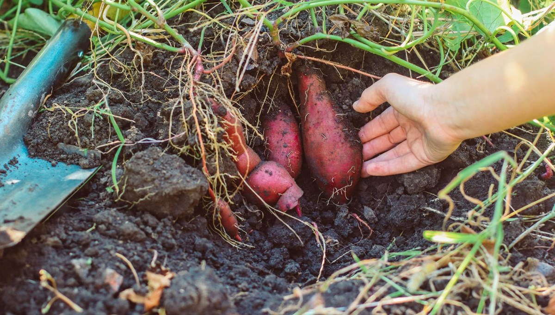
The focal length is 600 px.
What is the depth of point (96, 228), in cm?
44.9
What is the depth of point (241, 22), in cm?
56.4
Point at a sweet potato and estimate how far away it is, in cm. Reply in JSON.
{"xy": [328, 139], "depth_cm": 57.2}
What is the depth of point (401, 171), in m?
0.554
